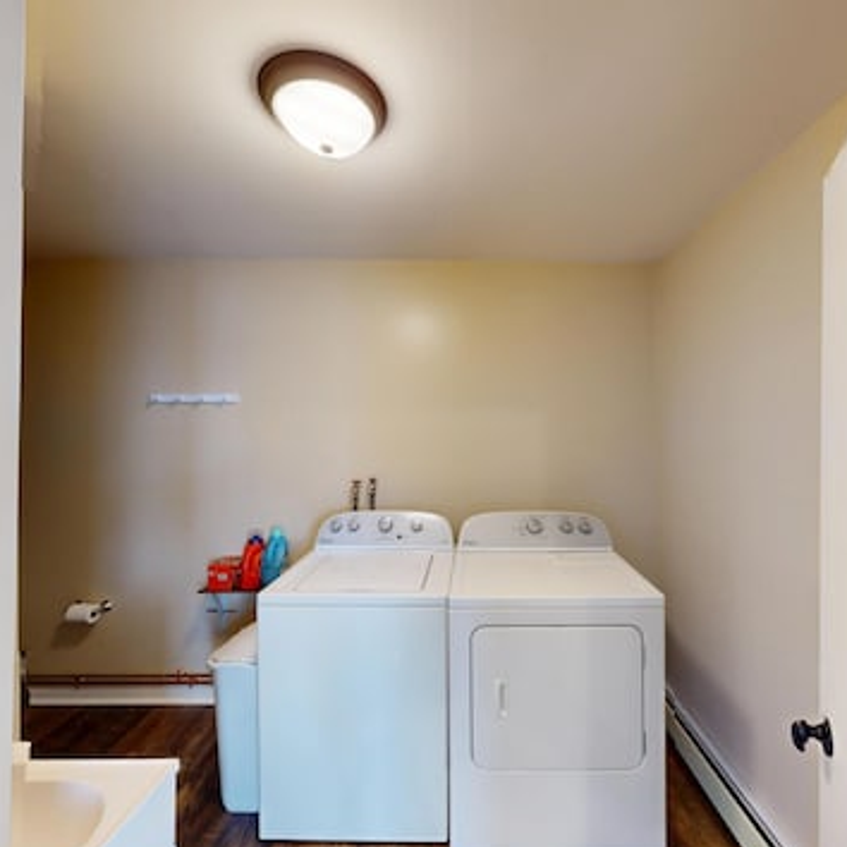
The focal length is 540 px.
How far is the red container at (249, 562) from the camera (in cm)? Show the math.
Endpoints: (254, 533), (248, 591)
True size ≈ 28.6 cm
Size in the image = sqrt((254 - 248)^2 + (591 - 533)^2) = 58 px
Depth = focal length * true size / size in the image = 540 * 28.6 / 58 = 266.3 cm
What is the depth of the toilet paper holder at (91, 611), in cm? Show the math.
Endpoints: (63, 611), (113, 610)
True size ≈ 24.7 cm
Size in the image = sqrt((113 - 63)^2 + (611 - 610)^2) = 50 px
Depth = focal length * true size / size in the image = 540 * 24.7 / 50 = 266.8 cm
